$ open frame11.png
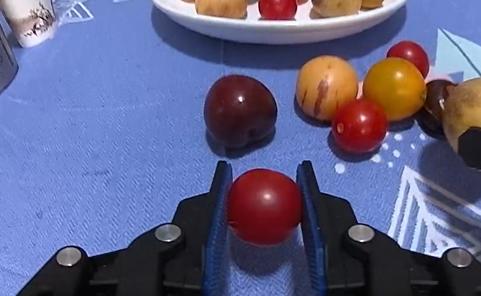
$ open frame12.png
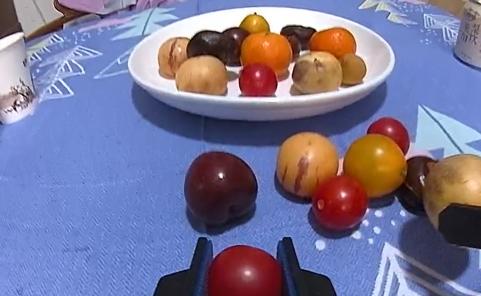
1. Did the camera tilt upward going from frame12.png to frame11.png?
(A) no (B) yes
(A) no
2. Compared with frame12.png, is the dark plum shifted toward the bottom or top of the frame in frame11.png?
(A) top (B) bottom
(A) top
